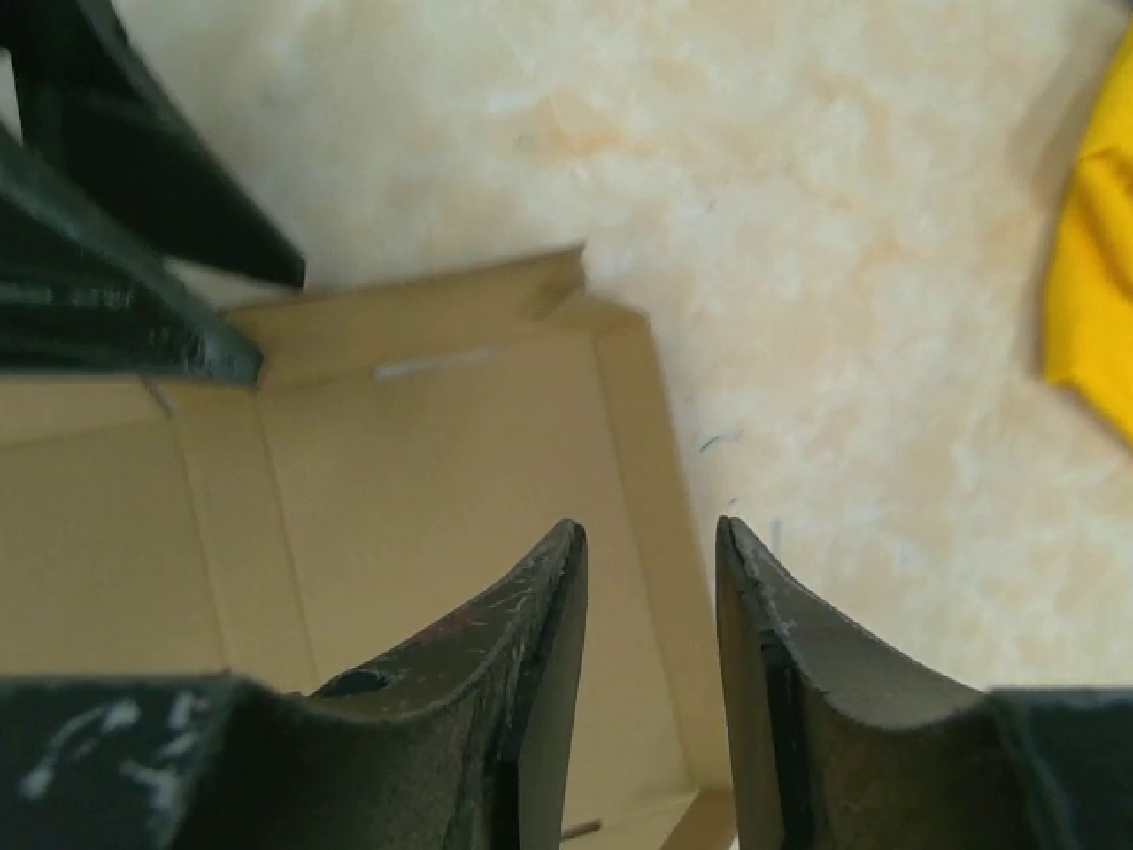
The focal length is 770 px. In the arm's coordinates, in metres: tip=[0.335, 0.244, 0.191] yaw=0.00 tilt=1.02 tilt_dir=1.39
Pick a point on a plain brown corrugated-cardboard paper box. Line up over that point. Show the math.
Plain brown corrugated-cardboard paper box: pixel (177, 526)
Where the gripper would land: (537, 531)
Gap right in the picture ≈ -0.133 m
Gap up in the picture ≈ 0.001 m
Picture right, in the arm's axes = (cos(yaw), sin(yaw)) = (cos(0.00), sin(0.00)) = (1.000, 0.000)
Picture up, in the arm's axes = (-sin(yaw), cos(yaw)) = (0.000, 1.000)
Move = gap right × picture right + gap up × picture up = -0.133 × (1.000, 0.000) + 0.001 × (0.000, 1.000) = (-0.133, 0.001) m
Goal = tip + move = (0.335, 0.244) + (-0.133, 0.001) = (0.202, 0.245) m
Distance to move = √((-0.133)² + 0.001²) = 0.133 m
Lined up already (within 0.02 m)? 0.133 ≥ 0.02, so no
